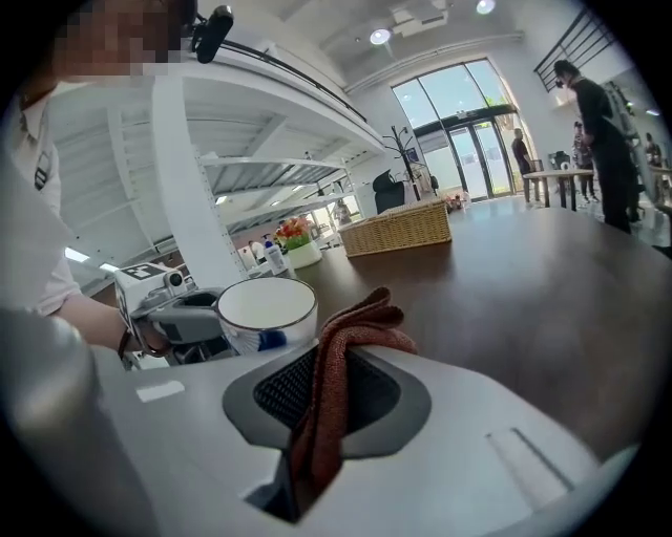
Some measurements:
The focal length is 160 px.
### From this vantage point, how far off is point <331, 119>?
Estimated at 192.5 cm.

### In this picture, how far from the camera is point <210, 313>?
11.1 cm.

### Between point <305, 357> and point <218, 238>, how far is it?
Close to 90.6 cm.

